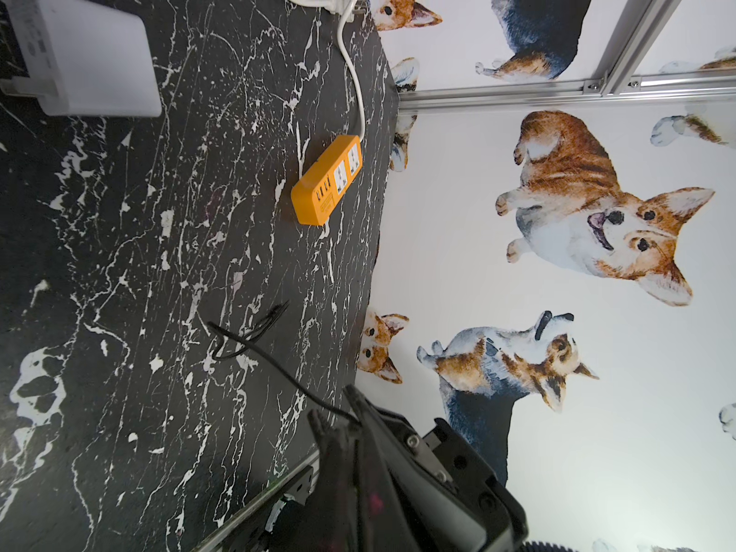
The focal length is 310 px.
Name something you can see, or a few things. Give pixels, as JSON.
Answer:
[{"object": "thin black cable", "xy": [264, 354]}]

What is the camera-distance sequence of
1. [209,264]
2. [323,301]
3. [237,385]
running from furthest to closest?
[323,301] → [237,385] → [209,264]

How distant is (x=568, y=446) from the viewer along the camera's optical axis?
0.61 meters

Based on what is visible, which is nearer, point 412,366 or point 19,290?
point 19,290

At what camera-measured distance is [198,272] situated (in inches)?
10.26

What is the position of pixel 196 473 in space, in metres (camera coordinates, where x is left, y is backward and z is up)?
(0.165, -0.291, -0.176)

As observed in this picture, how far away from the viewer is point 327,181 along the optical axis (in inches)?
15.41

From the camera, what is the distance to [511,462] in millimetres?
638

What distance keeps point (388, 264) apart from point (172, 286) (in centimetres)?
55.8

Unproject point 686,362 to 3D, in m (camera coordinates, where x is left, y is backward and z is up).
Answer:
(-0.552, -0.569, -0.141)

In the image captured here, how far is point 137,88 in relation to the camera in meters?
0.17

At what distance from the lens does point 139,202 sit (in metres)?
0.21

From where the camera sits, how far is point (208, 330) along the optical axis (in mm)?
281

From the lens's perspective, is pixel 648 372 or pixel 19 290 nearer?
pixel 19 290

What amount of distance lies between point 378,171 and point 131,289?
53.4 centimetres

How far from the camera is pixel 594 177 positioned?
0.64 metres

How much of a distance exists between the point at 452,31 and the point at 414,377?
660mm

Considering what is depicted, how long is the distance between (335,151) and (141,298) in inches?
11.74
